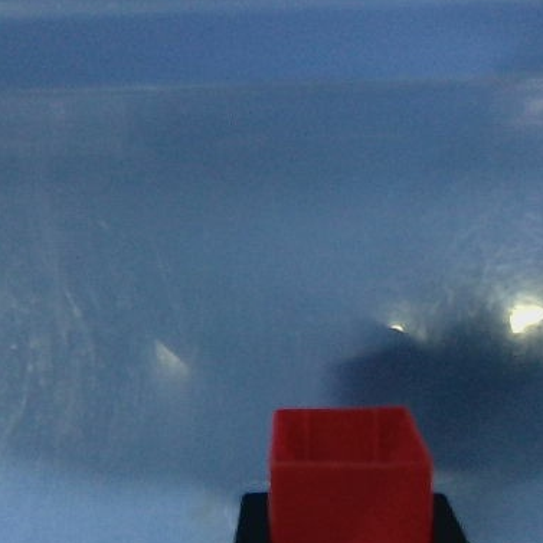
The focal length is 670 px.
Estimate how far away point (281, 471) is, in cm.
12.9
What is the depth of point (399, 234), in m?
0.167
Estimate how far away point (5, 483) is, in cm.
17.6
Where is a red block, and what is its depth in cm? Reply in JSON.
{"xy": [350, 470], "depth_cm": 13.0}
